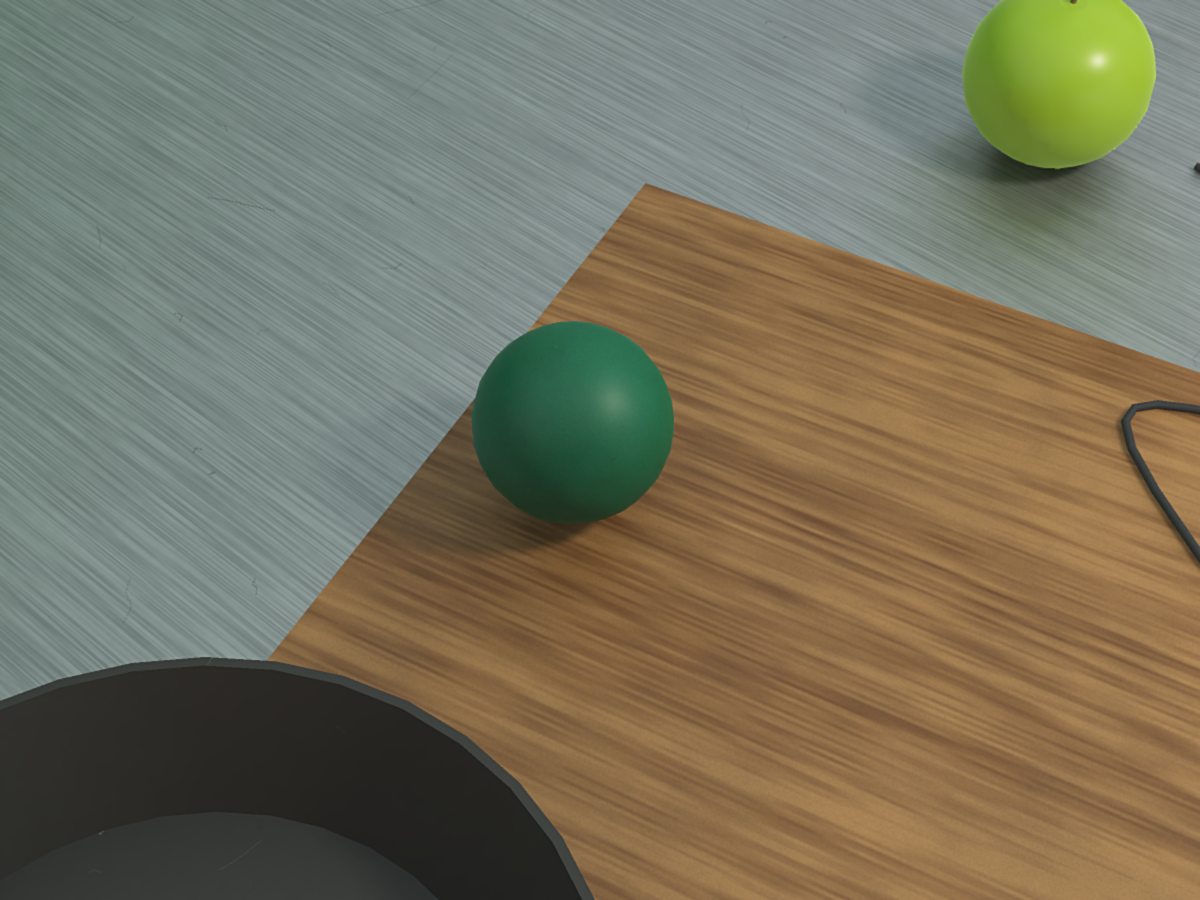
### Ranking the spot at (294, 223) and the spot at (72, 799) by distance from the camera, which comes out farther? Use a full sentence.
Looking at the spot at (294, 223) and the spot at (72, 799), the one further back is the spot at (294, 223).

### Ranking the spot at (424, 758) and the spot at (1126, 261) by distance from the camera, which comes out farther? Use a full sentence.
Looking at the spot at (424, 758) and the spot at (1126, 261), the one further back is the spot at (1126, 261).

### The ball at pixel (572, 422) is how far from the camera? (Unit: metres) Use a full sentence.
The distance between the camera and the ball at pixel (572, 422) comes out to 0.576 m.

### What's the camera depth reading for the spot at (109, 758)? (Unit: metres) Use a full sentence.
Along the camera's viewing axis, the spot at (109, 758) is 0.538 m out.

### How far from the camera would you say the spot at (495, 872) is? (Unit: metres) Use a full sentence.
The camera is separated from the spot at (495, 872) by 0.511 m.

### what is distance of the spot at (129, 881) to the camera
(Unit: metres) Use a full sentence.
From the viewpoint of this photo, the spot at (129, 881) is 0.533 m away.

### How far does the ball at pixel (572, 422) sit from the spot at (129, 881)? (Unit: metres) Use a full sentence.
As the crow flies, the spot at (129, 881) to the ball at pixel (572, 422) is 0.189 m.

